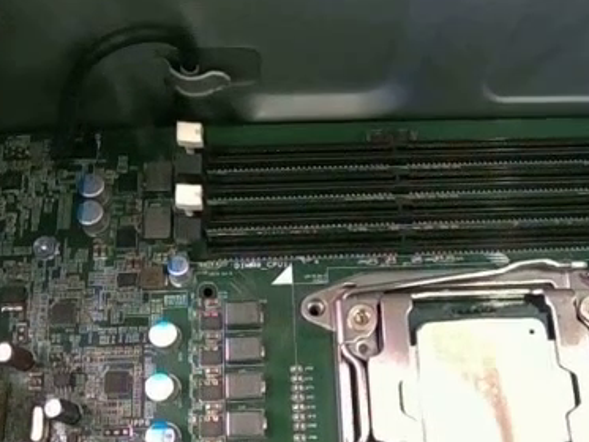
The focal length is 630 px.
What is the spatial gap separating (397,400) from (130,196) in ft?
0.34

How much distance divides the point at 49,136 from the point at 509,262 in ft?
0.50

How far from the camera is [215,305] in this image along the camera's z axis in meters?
0.19

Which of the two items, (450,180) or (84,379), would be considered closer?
(84,379)

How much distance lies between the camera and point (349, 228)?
0.20 m

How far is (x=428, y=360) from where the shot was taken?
0.17 metres

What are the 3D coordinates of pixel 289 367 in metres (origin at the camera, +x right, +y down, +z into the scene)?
(-0.001, 0.043, 0.180)

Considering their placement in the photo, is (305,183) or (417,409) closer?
(417,409)

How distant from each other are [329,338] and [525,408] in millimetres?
58

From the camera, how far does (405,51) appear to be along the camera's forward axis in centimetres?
18.5

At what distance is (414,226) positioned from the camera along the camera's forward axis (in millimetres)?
195

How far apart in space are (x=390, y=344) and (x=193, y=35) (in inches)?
4.03

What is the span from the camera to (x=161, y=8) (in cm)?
16.5

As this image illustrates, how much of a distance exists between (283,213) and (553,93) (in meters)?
0.10

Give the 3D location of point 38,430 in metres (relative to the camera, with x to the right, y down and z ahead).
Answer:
(-0.071, 0.058, 0.169)

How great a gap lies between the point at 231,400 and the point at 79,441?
44mm

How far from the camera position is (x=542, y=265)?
190 millimetres

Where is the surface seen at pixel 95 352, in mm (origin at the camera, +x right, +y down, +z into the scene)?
(-58, 39, 180)

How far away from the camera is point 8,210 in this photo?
0.644 feet

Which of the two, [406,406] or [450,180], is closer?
[406,406]

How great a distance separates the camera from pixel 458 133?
209mm
